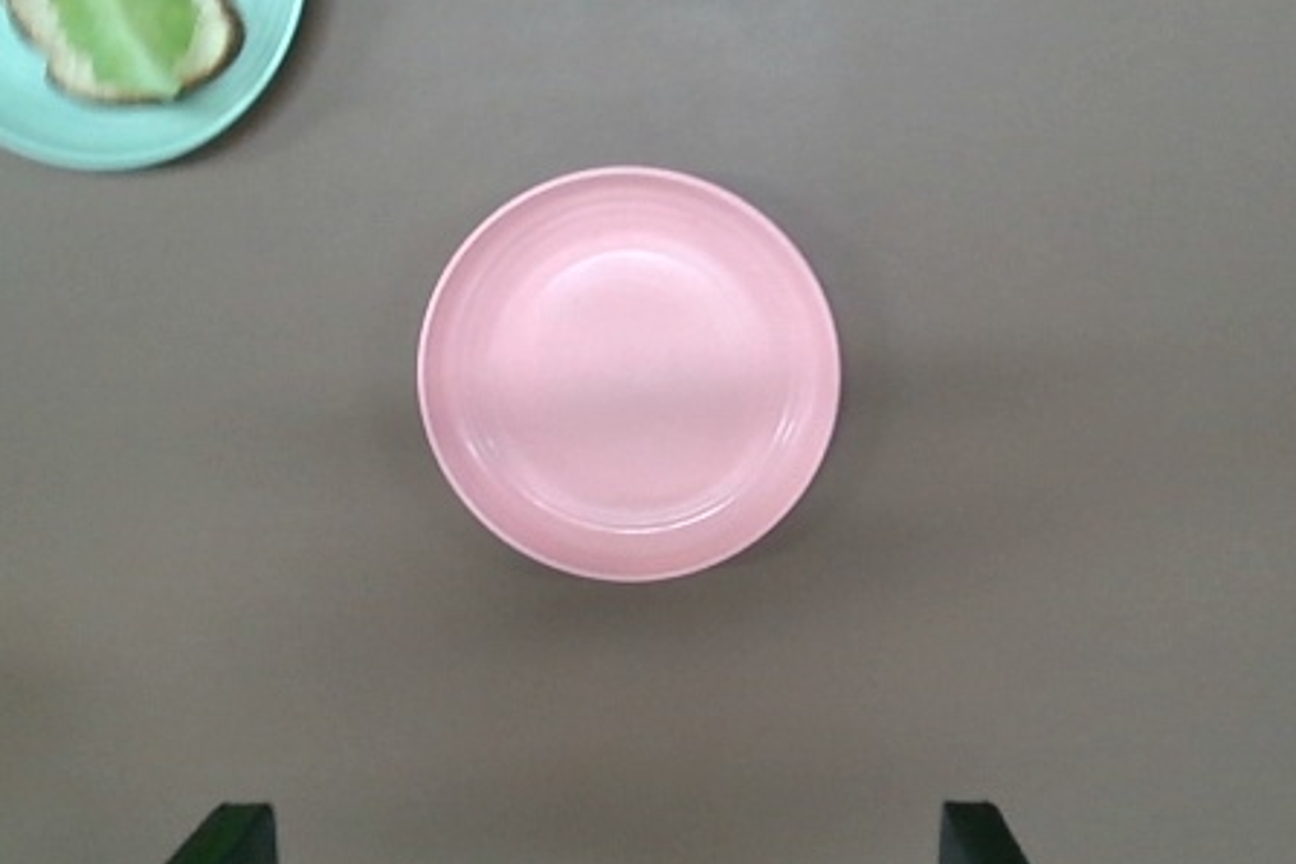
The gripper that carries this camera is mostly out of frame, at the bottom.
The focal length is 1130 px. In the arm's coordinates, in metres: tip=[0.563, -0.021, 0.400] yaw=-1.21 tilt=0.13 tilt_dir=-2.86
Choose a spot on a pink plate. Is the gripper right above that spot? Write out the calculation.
Pink plate: at (630, 349)
Where the gripper would land: (668, 361)
Offset right in the image ≈ -0.019 m
Offset up in the image ≈ 0.006 m
Image right, in the arm's axes = (cos(yaw), sin(yaw)) = (cos(-1.21), sin(-1.21)) = (0.353, -0.936)
Image up, in the arm's axes = (-sin(yaw), cos(yaw)) = (0.936, 0.353)
Move = offset right × image right + offset up × image up = -0.019 × (0.353, -0.936) + 0.006 × (0.936, 0.353) = (-0.001, 0.020) m
New position = tip + move = (0.563, -0.021) + (-0.001, 0.020) = (0.562, -0.001) m
Distance to move = √((-0.001)² + 0.020²) = 0.02002 m
Lined up (within 0.02 m)? 0.02002 ≥ 0.02, so no
